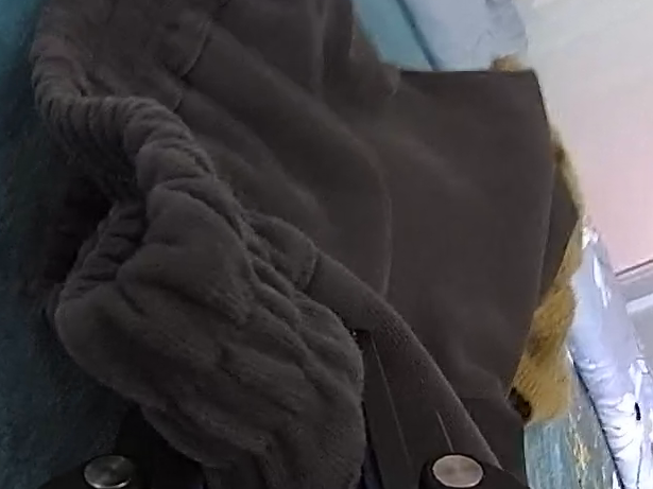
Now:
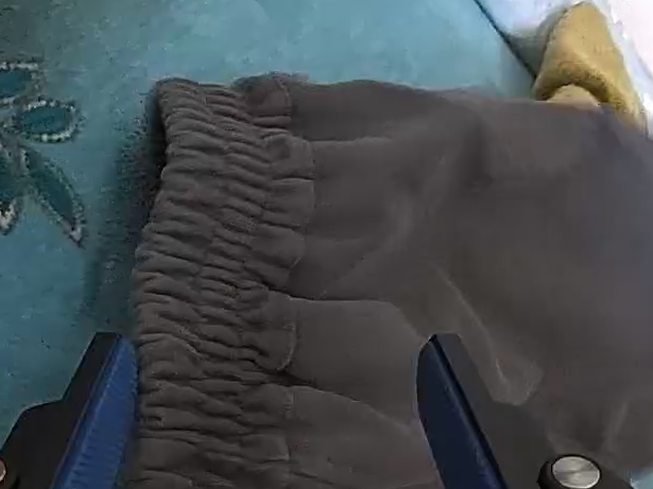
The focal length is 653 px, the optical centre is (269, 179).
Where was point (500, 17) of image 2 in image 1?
[428, 35]
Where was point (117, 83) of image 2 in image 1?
out of view
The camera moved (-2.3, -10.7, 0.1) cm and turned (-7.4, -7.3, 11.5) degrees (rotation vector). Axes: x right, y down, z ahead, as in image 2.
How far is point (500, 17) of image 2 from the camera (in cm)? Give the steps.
Same point in image 1: (428, 35)
Lens distortion: too large to triangulate
Depth by eye ≈ 62.1 cm
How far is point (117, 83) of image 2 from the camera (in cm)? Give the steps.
Same point in image 1: out of view, so can't triangulate
Depth by eye ≈ 21.0 cm
